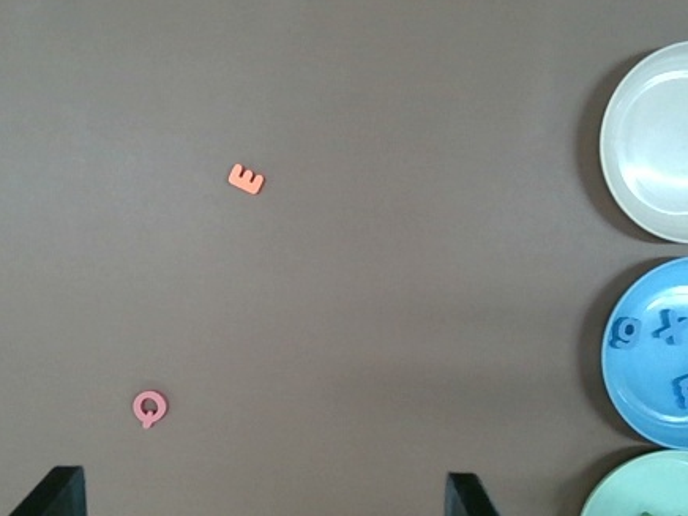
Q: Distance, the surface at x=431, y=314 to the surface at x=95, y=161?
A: About 0.373 meters apart.
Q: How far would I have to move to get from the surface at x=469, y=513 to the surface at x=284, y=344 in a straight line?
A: I get 0.501 meters.
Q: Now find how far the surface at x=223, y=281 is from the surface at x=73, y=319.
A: The distance is about 0.157 meters.
